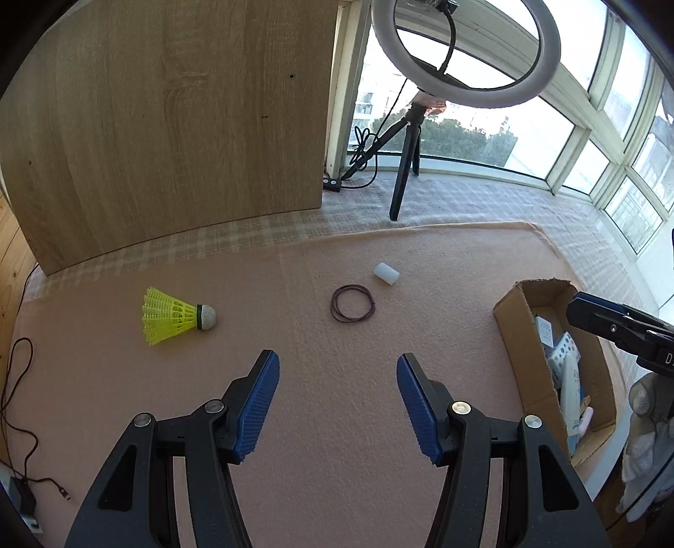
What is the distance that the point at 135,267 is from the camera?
0.948 ft

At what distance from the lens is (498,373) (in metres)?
0.269

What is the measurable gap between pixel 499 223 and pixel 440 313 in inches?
11.73

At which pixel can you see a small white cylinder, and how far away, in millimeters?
[386,274], 324 millimeters

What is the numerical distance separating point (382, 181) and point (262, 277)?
1.041ft

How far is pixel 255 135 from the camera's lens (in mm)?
282

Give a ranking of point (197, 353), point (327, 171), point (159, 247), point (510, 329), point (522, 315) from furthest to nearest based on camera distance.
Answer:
1. point (327, 171)
2. point (159, 247)
3. point (510, 329)
4. point (522, 315)
5. point (197, 353)

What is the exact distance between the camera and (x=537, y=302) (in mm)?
327

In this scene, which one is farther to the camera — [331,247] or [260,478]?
[331,247]

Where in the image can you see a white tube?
[571,400]

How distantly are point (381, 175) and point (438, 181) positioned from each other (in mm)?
145

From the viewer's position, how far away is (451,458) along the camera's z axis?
61 millimetres

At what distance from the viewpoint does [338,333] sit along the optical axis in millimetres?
278

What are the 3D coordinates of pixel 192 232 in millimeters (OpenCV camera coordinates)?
(-217, -82, 338)

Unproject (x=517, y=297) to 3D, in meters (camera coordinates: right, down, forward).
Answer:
(0.226, 0.012, 0.273)

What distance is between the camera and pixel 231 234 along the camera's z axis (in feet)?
1.129

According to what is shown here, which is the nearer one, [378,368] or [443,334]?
[378,368]

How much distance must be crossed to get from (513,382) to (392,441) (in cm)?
18.1

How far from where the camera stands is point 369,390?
0.806 ft
